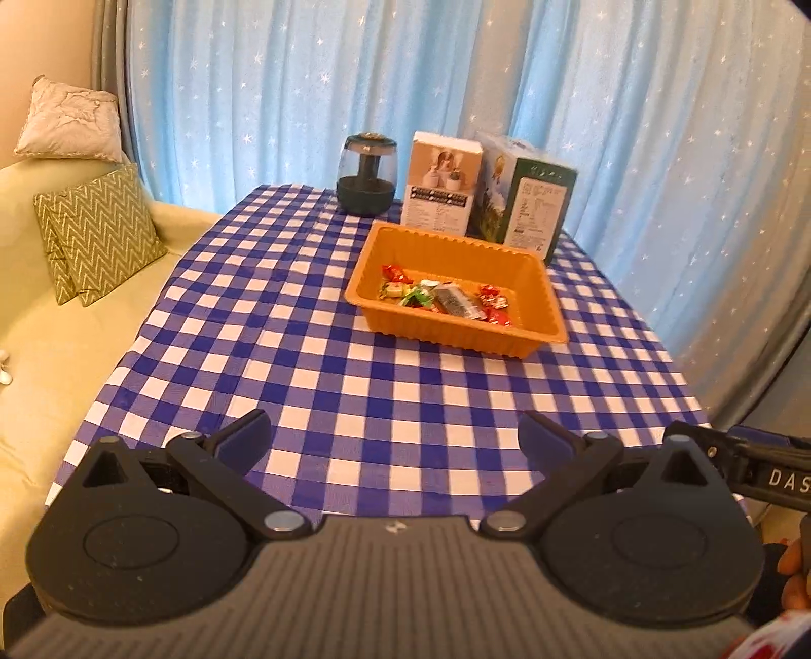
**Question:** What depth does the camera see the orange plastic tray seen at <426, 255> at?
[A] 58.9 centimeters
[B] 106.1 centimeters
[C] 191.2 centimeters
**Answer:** [A]

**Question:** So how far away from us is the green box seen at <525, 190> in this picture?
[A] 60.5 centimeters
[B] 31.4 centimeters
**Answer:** [A]

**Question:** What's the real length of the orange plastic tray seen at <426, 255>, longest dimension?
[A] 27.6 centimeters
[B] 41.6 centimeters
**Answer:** [A]

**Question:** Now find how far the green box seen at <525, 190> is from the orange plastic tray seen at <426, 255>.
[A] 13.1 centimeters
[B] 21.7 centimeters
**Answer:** [B]

